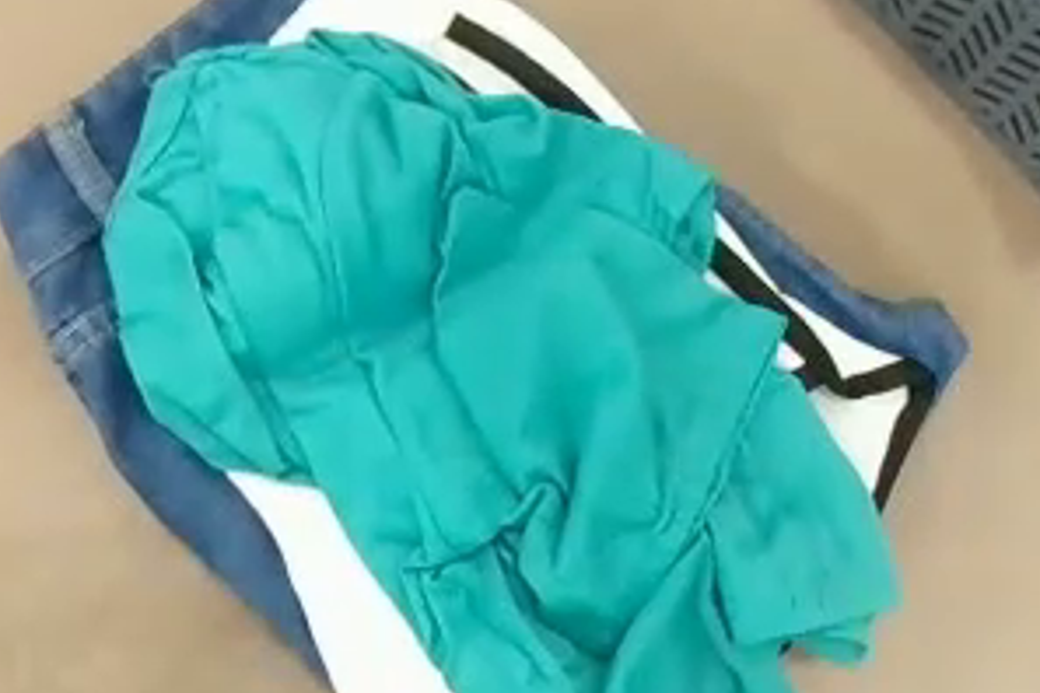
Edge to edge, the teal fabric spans 16.3 cm.
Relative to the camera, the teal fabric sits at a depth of 39.5 cm.
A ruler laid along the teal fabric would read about 27.4 cm.
